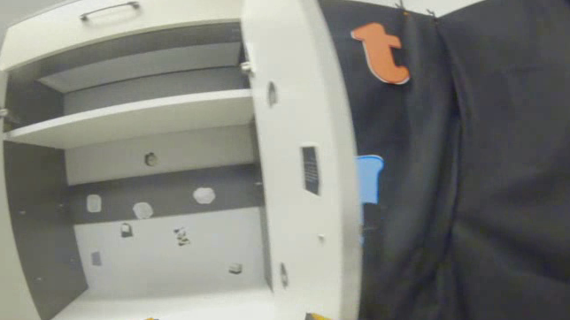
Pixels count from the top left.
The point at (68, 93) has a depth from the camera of 54.4 centimeters.
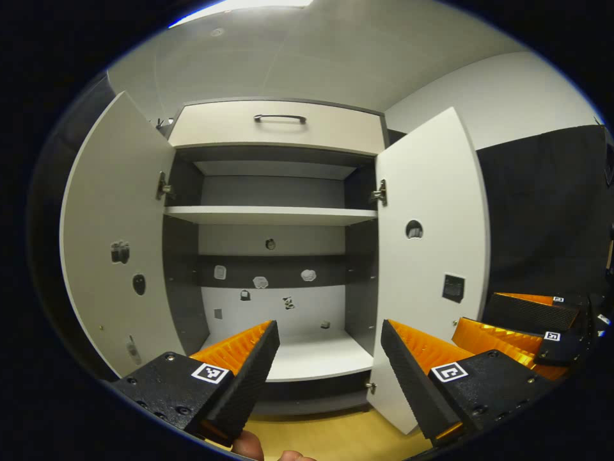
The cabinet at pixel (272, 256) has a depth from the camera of 58.0 centimeters.
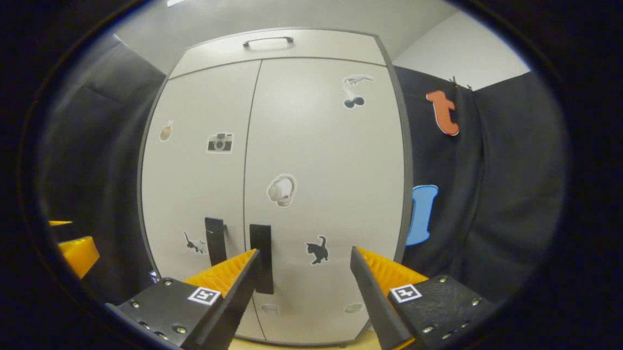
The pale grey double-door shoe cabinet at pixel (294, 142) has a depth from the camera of 26.2 centimeters.
